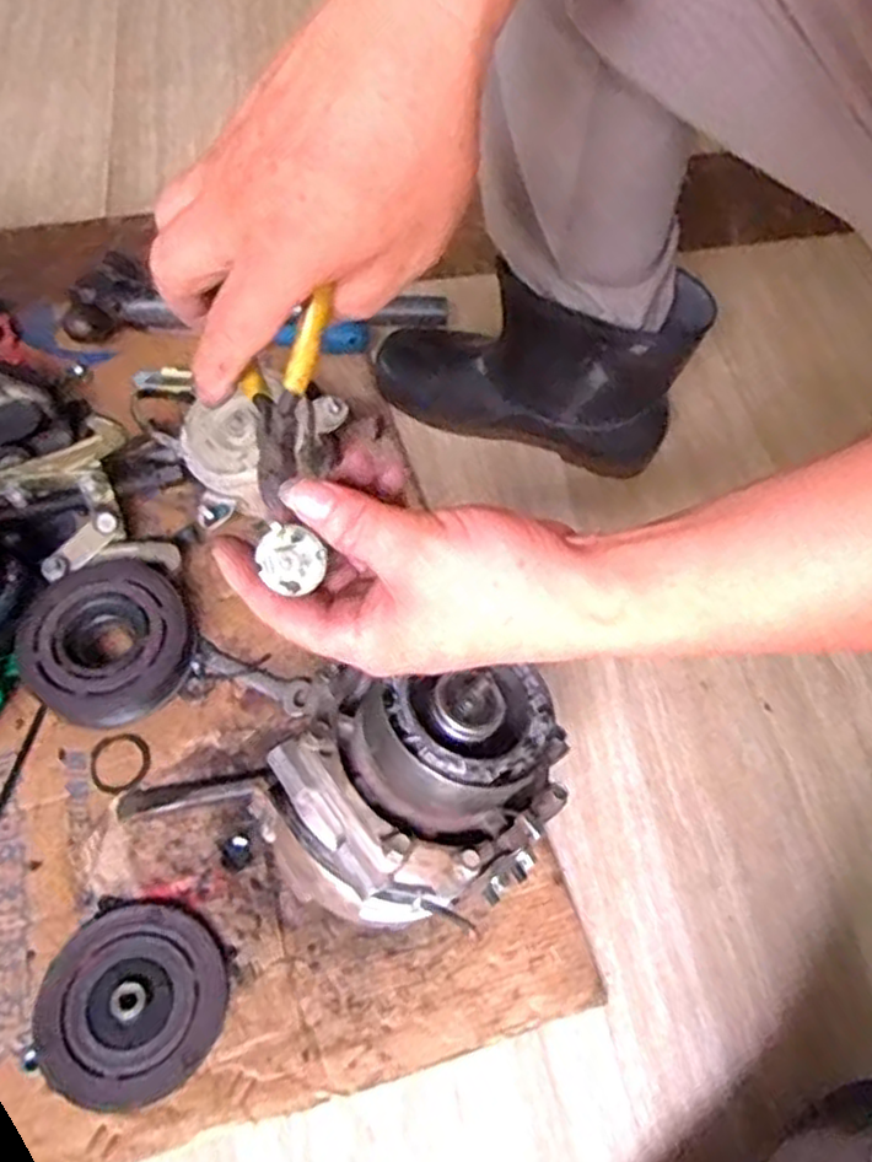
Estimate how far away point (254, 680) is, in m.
0.59
